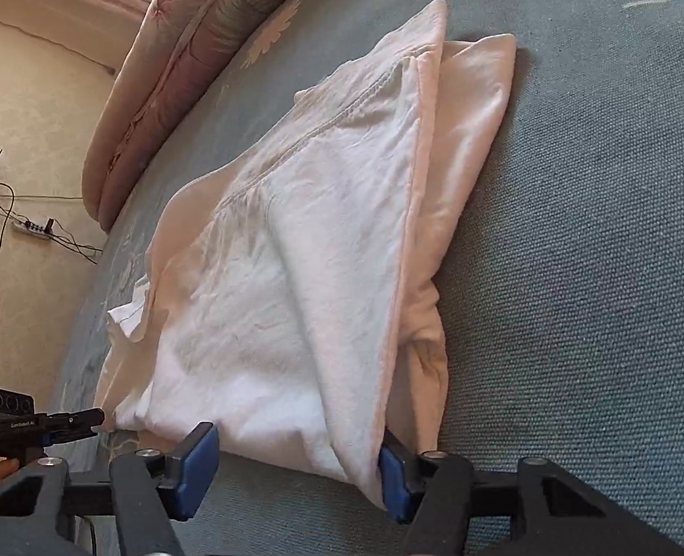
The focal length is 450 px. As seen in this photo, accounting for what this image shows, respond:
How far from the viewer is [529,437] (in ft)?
0.387

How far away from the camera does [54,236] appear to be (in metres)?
1.785

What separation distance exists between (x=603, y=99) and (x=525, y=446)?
0.127 metres

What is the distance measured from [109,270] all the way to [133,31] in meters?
2.084

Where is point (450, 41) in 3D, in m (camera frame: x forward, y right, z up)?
(0.207, 0.059, 0.123)

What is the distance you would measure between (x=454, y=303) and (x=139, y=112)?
1.150 metres

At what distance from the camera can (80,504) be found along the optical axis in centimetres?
7.8

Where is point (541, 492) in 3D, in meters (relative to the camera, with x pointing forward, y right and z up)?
(0.074, 0.040, -0.039)

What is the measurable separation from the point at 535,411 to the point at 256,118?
44.3cm

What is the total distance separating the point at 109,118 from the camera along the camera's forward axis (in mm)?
1083

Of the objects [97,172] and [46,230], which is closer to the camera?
[97,172]

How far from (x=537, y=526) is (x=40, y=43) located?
299.2 cm

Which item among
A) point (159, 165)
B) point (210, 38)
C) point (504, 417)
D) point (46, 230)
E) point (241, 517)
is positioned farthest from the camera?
point (46, 230)

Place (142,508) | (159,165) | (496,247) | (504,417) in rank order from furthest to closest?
(159,165), (496,247), (504,417), (142,508)

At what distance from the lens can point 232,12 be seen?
74.6cm

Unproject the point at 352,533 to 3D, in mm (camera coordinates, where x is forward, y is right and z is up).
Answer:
(146, 6, -92)

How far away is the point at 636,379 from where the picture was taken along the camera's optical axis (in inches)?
3.94

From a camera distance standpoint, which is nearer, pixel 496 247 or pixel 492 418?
pixel 492 418

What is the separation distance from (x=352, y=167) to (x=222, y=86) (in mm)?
655

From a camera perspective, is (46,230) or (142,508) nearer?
(142,508)

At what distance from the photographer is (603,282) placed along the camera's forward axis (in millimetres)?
119

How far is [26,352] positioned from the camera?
5.078 feet

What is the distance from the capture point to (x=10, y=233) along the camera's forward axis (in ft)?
5.380
